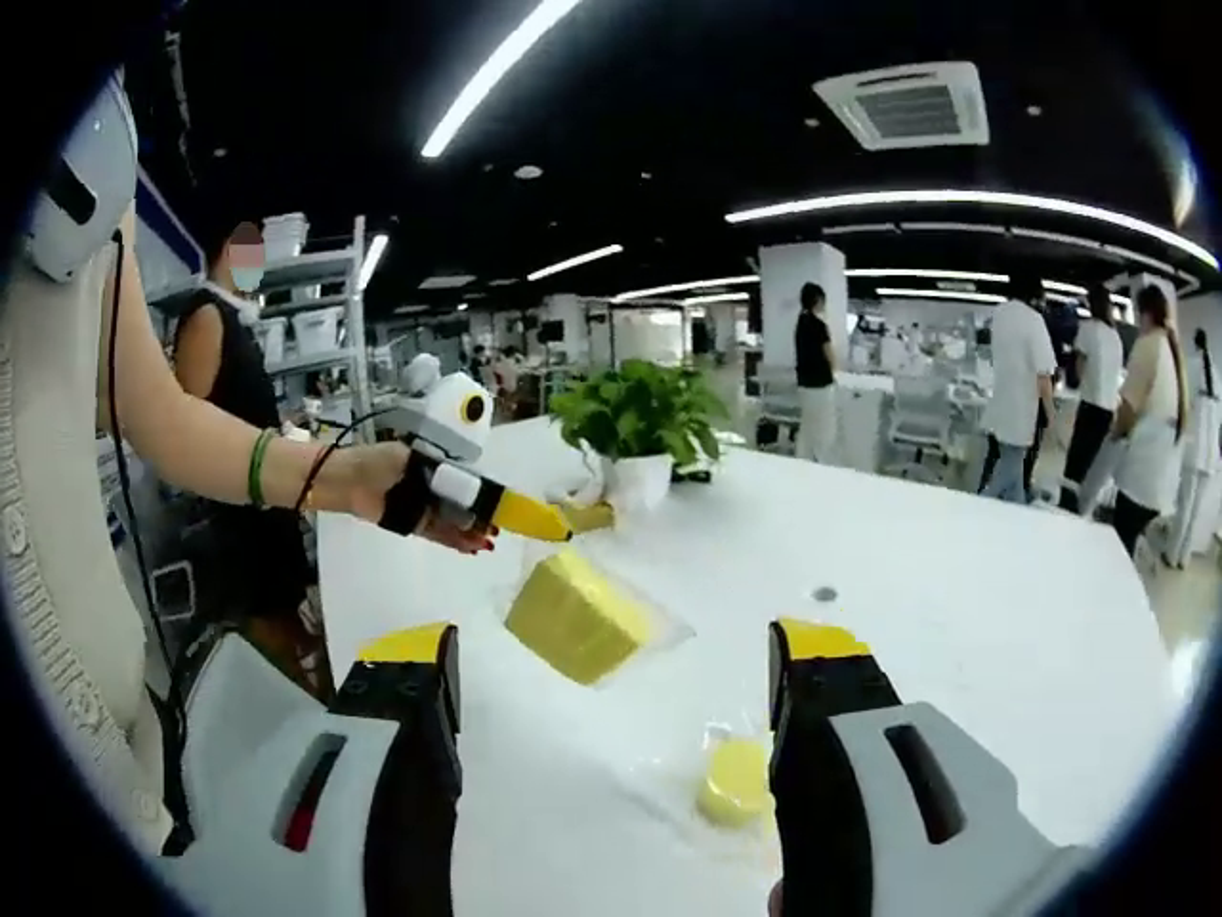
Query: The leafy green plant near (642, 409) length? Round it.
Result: 32 cm
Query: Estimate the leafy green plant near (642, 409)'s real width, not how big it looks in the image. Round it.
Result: 19 cm
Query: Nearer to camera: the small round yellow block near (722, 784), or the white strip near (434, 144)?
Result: the small round yellow block
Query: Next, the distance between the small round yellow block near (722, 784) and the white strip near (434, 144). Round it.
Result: 304 cm
